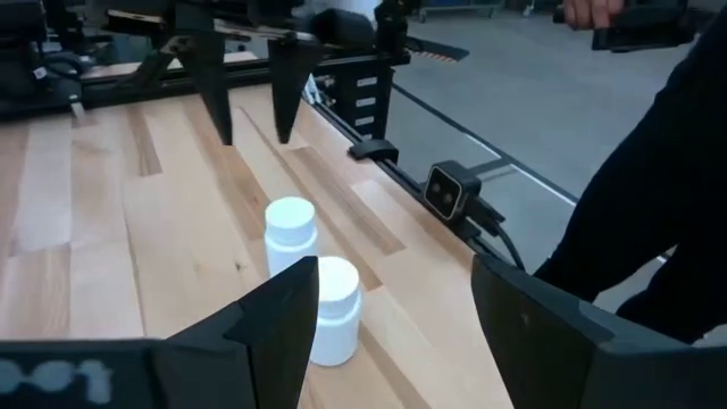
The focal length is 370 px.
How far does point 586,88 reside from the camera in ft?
10.651

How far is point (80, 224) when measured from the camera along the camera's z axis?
1.122ft

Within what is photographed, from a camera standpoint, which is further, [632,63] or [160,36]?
[632,63]

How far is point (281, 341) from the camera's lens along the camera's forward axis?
0.072 m

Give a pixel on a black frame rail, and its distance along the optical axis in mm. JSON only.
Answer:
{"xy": [409, 183], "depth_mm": 430}

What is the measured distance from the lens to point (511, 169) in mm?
2091

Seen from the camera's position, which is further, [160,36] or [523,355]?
[160,36]

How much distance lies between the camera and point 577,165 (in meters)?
2.175

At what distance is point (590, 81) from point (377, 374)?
398.1 centimetres

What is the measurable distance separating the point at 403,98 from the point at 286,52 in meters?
2.659

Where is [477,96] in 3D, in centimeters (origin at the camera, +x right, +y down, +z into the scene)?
(89.2, -89.7, 293.5)

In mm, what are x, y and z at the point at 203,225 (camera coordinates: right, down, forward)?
(-156, 17, 352)

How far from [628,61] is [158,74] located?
15.968 ft

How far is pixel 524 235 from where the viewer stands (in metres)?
1.657

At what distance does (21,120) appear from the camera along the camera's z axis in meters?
0.485

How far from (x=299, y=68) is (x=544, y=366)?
25.7 centimetres

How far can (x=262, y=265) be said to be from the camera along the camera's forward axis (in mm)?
318

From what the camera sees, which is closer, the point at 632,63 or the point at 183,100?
the point at 183,100
